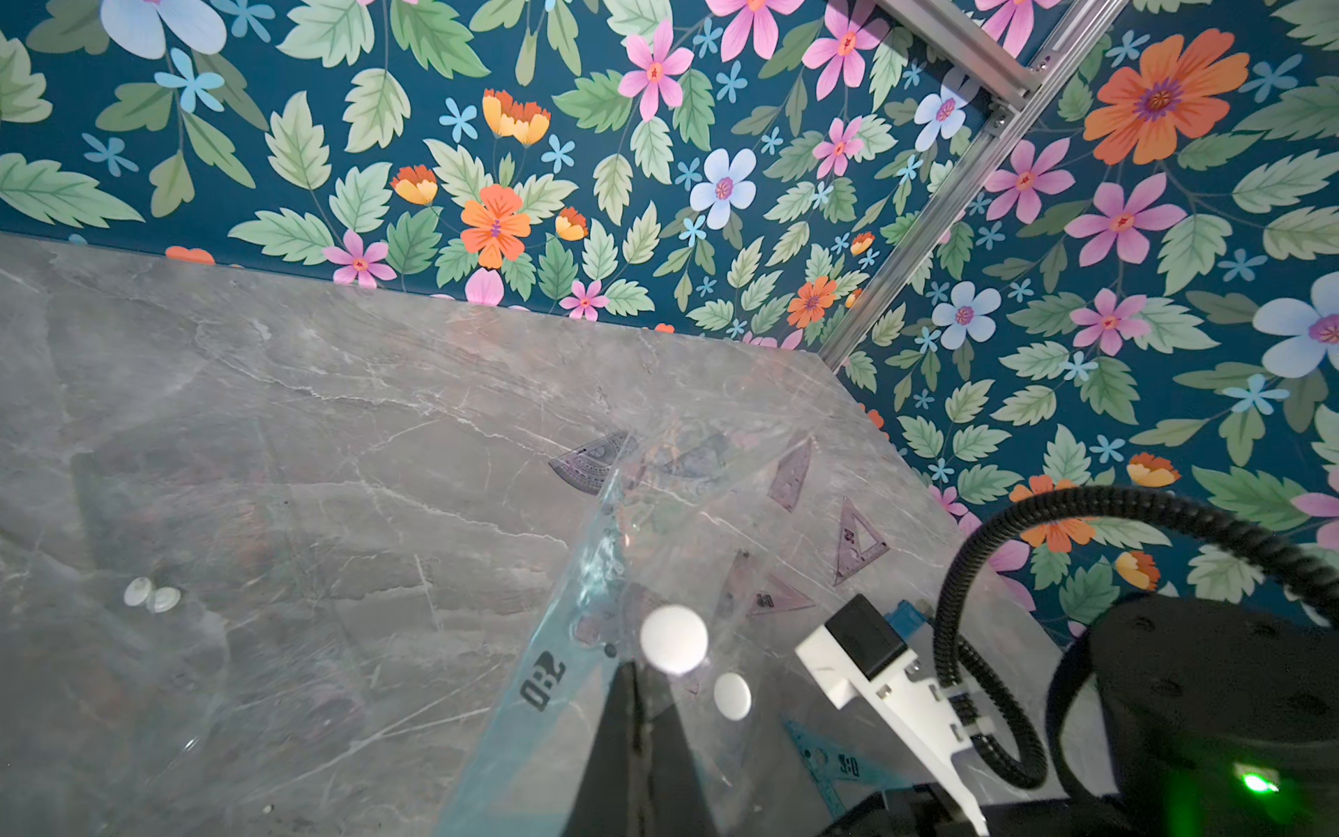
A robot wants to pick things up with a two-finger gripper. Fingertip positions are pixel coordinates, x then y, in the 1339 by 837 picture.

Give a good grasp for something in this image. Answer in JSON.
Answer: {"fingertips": [[693, 725], [764, 681]]}

